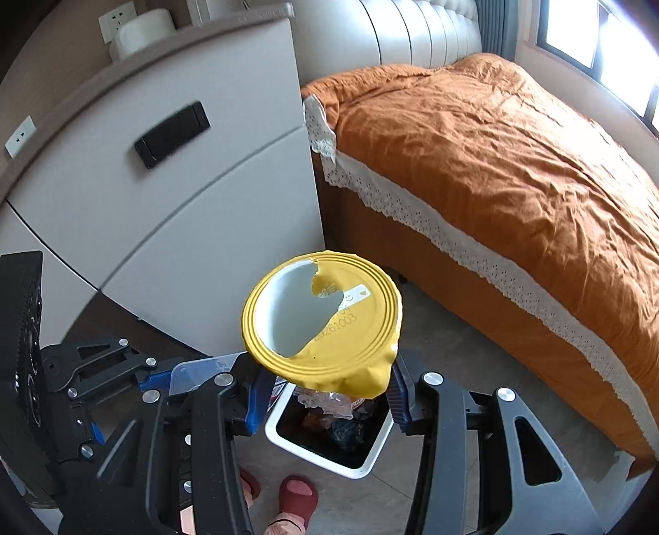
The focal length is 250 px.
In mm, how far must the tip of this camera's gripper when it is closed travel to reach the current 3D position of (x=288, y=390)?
357

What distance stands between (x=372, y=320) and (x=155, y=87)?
241mm

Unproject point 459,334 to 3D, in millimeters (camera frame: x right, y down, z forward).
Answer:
(423, 210, 726)

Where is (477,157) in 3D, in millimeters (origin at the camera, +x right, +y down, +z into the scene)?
(292, -221, 400)

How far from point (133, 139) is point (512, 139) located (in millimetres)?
725

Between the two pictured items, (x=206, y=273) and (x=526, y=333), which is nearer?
(x=206, y=273)

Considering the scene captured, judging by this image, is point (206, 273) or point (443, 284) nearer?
point (206, 273)

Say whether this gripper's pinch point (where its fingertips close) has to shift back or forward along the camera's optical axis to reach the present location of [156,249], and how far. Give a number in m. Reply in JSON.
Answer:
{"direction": "forward", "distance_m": 0.104}

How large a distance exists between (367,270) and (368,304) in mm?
16

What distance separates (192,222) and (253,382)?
0.783 feet

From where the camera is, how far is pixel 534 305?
0.38 meters

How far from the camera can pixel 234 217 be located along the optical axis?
0.992 feet

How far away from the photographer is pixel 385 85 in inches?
20.43

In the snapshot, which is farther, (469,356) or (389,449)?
(469,356)

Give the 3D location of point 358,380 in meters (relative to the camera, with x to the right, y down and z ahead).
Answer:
(0.009, 0.034, 0.072)

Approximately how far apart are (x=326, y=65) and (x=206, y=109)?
42.8 cm

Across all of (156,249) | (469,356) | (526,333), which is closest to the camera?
(156,249)

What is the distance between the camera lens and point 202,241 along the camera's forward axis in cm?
28.2

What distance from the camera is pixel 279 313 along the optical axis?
95 millimetres

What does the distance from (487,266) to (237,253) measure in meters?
0.45

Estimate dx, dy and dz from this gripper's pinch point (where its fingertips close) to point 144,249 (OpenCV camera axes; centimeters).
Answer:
(-19.9, -5.9, 9.0)

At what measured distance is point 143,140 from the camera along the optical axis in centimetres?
15.5

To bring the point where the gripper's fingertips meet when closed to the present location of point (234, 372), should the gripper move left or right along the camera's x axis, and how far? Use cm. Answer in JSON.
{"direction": "left", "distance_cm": 3.5}

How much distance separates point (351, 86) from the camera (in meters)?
0.47

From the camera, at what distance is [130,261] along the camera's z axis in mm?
210

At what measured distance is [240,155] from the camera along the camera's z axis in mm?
255

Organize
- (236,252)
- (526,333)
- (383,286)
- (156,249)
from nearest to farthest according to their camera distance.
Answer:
(383,286) < (156,249) < (236,252) < (526,333)
